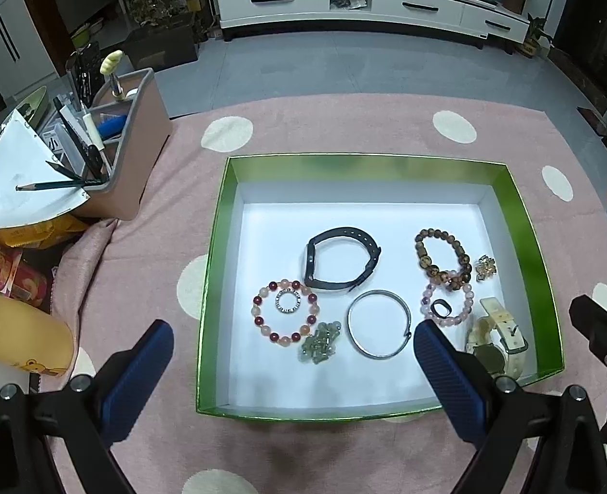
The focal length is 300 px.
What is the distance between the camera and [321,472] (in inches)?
7.58

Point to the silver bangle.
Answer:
(379,330)

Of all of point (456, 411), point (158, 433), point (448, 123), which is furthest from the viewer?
point (448, 123)

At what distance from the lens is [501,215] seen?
25.7 cm

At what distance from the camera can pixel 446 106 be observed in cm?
38.5

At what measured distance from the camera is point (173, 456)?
195 millimetres

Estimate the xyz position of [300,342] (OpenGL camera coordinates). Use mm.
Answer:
(-2, -81, -244)

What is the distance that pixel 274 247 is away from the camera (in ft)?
0.931

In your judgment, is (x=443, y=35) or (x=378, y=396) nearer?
(x=378, y=396)

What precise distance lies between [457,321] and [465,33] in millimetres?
1987

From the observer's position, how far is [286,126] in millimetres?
362

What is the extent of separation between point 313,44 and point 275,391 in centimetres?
162.3

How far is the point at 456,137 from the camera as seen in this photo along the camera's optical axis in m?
0.360

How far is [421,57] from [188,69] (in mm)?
1256

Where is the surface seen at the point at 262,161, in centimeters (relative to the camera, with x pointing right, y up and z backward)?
(-3.5, 7.4, -25.0)

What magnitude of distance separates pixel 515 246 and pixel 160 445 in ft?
1.242

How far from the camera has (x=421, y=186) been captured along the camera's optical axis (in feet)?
0.913

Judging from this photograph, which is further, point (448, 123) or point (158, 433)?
point (448, 123)
